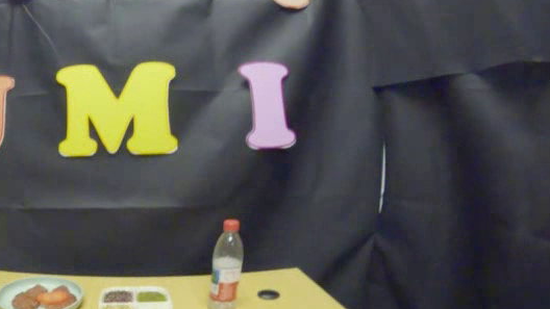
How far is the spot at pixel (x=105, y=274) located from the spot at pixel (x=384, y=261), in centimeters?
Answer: 91.9 centimeters
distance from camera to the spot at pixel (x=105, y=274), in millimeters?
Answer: 851 millimeters
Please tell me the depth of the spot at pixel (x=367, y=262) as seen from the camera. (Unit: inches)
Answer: 44.7 inches
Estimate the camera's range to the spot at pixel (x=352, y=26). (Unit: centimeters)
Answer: 116.1 centimeters
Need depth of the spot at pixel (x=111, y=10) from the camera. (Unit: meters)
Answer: 0.882 meters
